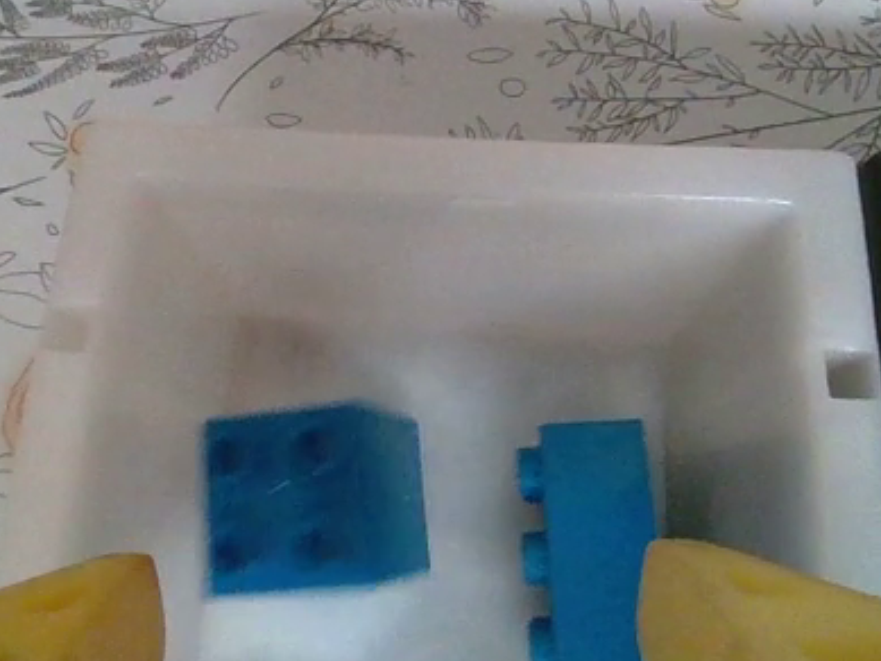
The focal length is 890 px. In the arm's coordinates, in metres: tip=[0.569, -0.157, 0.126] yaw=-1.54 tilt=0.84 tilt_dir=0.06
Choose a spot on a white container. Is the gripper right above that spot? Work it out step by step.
White container: pixel (490, 290)
Spot straight below the gripper: (416, 611)
Offset right in the picture: about 0.016 m
Offset up in the picture: about 0.055 m
Picture right, in the arm's axes = (cos(yaw), sin(yaw)) = (cos(-1.54), sin(-1.54)) = (0.031, -1.000)
Picture up, in the arm's axes = (-sin(yaw), cos(yaw)) = (1.000, 0.031)
Move = offset right * picture right + offset up * picture up = 0.016 * (0.031, -1.000) + 0.055 * (1.000, 0.031) = (0.055, -0.014) m
Target = tip + move = (0.569, -0.157) + (0.055, -0.014) = (0.624, -0.171) m
Distance to move = sqrt(0.055^2 + (-0.014)^2) = 0.057 m
Lined up (within 0.02 m)? 0.057 >= 0.02, so no
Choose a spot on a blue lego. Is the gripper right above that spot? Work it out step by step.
Blue lego: pixel (313, 490)
Spot straight below the gripper: (416, 611)
Offset right in the picture: about -0.016 m
Offset up in the picture: about 0.020 m
Picture right, in the arm's axes = (cos(yaw), sin(yaw)) = (cos(-1.54), sin(-1.54)) = (0.031, -1.000)
Picture up, in the arm's axes = (-sin(yaw), cos(yaw)) = (1.000, 0.031)
Move = offset right * picture right + offset up * picture up = -0.016 * (0.031, -1.000) + 0.020 * (1.000, 0.031) = (0.020, 0.017) m
Target = tip + move = (0.569, -0.157) + (0.020, 0.017) = (0.589, -0.140) m
Distance to move = sqrt(0.020^2 + 0.017^2) = 0.026 m
Lined up (within 0.02 m)? 0.026 >= 0.02, so no
